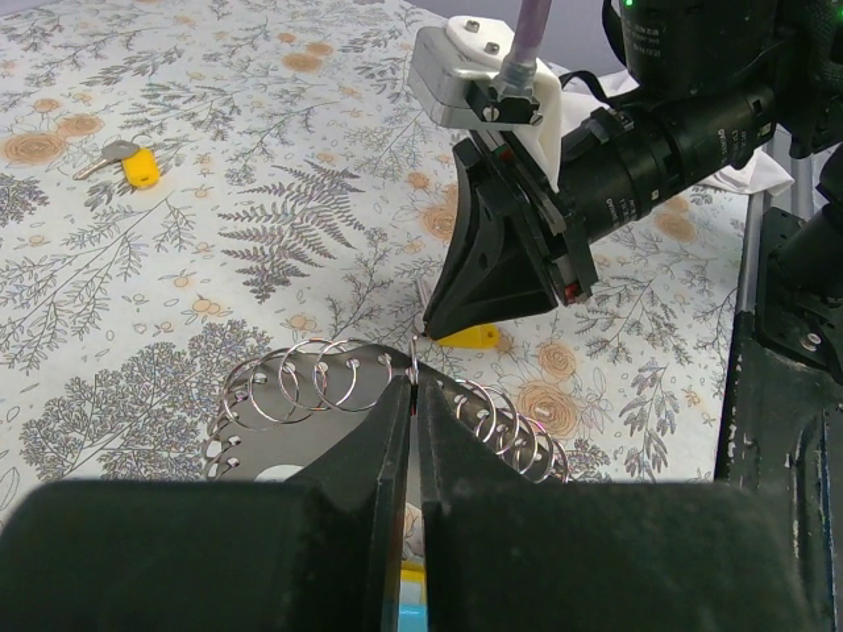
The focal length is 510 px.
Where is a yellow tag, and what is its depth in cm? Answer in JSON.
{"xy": [138, 167], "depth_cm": 37.3}
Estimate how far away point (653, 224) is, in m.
0.46
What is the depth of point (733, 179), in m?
0.52
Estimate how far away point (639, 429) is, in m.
0.32
